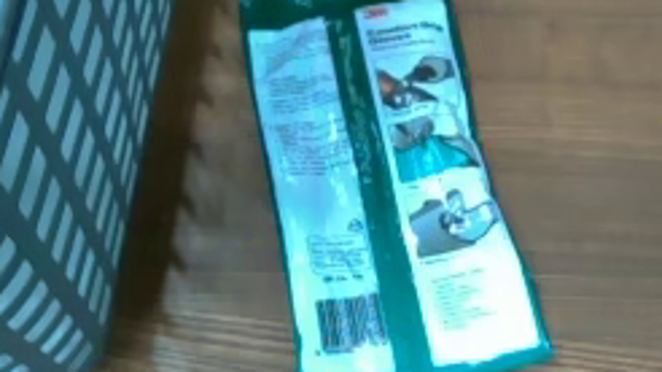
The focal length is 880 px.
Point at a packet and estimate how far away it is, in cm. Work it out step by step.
Position in the image: (407, 281)
Opposite edges: (276, 191), (481, 160)
Size in pixels = √((481 − 276)² + (191 − 160)²) = 207 px
Actual size ≈ 12.0 cm
Distance from the camera = focal length × actual size / size in pixels = 880 × 12.0 / 207 = 51.0 cm
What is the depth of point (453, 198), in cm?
50.1
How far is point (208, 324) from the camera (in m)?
0.485
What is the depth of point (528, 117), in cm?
55.2
